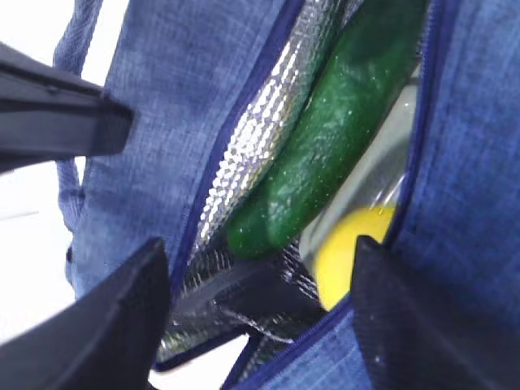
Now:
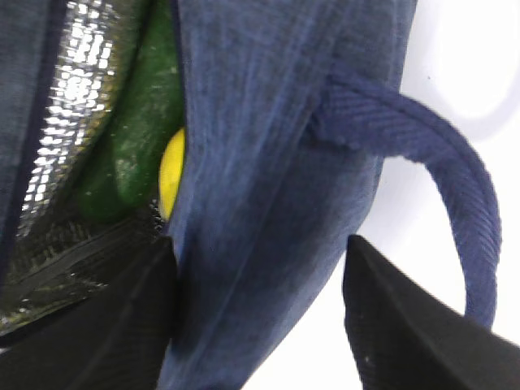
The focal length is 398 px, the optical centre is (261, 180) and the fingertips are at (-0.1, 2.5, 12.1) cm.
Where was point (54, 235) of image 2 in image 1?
[203, 263]
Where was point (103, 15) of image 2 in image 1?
[284, 71]
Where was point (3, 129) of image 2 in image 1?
[184, 172]
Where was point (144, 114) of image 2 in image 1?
[305, 162]
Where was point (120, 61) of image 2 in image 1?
[290, 113]
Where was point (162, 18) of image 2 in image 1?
[337, 72]
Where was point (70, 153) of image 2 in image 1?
[234, 196]
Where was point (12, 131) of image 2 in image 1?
[191, 174]
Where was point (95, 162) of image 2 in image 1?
[251, 203]
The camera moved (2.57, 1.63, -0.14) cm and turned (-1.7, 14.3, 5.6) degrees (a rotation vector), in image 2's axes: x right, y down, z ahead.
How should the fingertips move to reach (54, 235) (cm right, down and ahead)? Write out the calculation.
In image 1: (203, 263)
Lens distortion: small
With the camera's turn undone = (203, 263) rotated by (1.7, -14.3, -5.6) degrees = (105, 267)
Shift in x = 105 - 54 = 51 px
Pixels from centre = 105 - 261 = -156 px
Depth = (focal length × move right - pixels from centre × move ahead) / shift = (398 × 2.57 - (-156) × (-0.14)) / 51 = (1022.86 - 21.84) / 51 = 1001.02 / 51 = 19.6 cm
Right of the camera = (x - centre x) × depth / focal length = (54 - 261) × 19.6 / 398 = -10.2 cm
Down from the camera = (y - centre y) × depth / focal length = (235 - 180) × 19.6 / 398 = 2.7 cm
From the fingertips = (right, down, depth) - fingertips = (-10.2, 2.7, 19.6) - (-0.1, 2.5, 12.1) = (-10.1, 0.2, 7.5) cm
If I closed now, would that point be between the fingertips? no
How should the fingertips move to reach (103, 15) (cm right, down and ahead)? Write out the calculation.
In image 1: (284, 71)
Lens distortion: small
With the camera's turn undone = (284, 71) rotated by (1.7, -14.3, -5.6) degrees = (172, 59)
Shift in x = 172 - 103 = 69 px
Pixels from centre = 172 - 261 = -89 px
Depth = (focal length × move right - pixels from centre × move ahead) / shift = (398 × 2.57 - (-89) × (-0.14)) / 69 = (1022.86 - 12.46) / 69 = 1010.4 / 69 = 14.6 cm
Right of the camera = (x - centre x) × depth / focal length = (103 - 261) × 14.6 / 398 = -5.8 cm
Down from the camera = (y - centre y) × depth / focal length = (15 - 180) × 14.6 / 398 = -6.1 cm
From the fingertips = (right, down, depth) - fingertips = (-5.8, -6.1, 14.6) - (-0.1, 2.5, 12.1) = (-5.7, -8.6, 2.5) cm
If I closed now, would that point be between the fingertips? no
